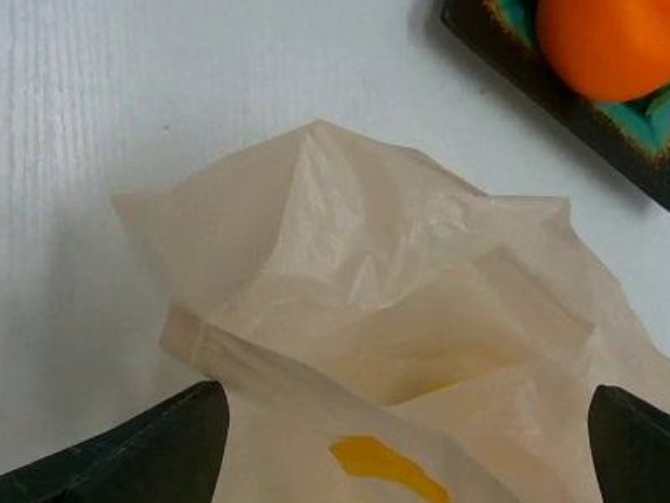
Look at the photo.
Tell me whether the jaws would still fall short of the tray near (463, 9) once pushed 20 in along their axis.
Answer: No.
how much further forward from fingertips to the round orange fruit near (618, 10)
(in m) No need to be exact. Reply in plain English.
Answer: Moving straight along its axis, the tool tip reaches the level of the round orange fruit near (618, 10) after 0.18 m.
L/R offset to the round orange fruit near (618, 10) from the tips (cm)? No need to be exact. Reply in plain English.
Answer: Compared with the fingertips, the round orange fruit near (618, 10) sits off to the side by 9 cm to the right.
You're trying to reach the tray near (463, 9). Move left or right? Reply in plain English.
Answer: Measured against the claw, the tray near (463, 9) lies right.
